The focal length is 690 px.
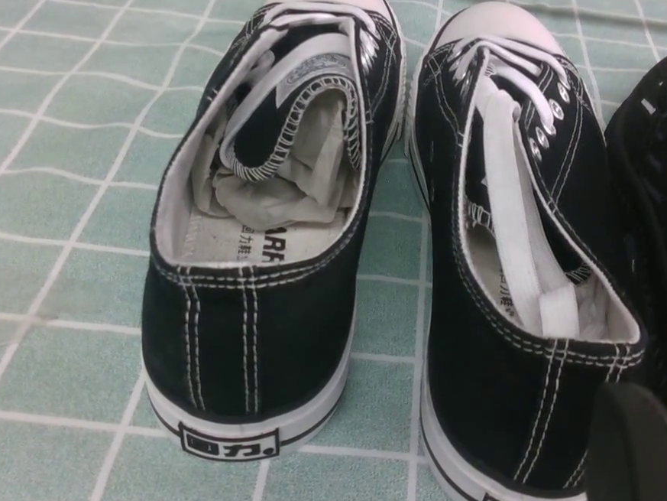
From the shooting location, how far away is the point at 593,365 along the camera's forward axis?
17.1 centimetres

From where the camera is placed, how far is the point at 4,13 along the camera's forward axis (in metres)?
0.441

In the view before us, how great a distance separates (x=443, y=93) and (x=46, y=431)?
0.640ft

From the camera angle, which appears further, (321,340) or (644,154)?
(644,154)

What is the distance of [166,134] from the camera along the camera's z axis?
364 mm

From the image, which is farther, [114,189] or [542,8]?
[542,8]

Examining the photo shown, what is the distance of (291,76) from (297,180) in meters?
0.040

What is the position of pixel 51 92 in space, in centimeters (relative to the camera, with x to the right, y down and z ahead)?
(-14.9, -8.4, 38.5)

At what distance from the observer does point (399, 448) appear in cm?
24.6

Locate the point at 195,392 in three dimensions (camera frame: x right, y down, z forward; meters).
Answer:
(-0.041, 0.043, 0.211)

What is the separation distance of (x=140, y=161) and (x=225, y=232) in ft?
0.334

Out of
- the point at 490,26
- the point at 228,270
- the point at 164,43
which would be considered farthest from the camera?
the point at 164,43

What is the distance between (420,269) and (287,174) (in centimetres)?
7.7

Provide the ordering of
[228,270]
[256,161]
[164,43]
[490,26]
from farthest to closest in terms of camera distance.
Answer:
[164,43] → [490,26] → [256,161] → [228,270]

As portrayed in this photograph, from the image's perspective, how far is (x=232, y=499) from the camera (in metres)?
0.233

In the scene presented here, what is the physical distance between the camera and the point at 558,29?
1.523ft

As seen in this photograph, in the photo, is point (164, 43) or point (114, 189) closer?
point (114, 189)

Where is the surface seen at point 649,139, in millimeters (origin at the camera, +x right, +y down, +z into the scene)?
(129, -45, 274)

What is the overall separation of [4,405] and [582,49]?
386 mm

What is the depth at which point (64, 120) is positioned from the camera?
14.51 inches

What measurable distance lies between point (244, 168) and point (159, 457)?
10.8 cm

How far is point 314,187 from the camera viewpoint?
272 mm

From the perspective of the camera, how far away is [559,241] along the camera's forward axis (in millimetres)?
222
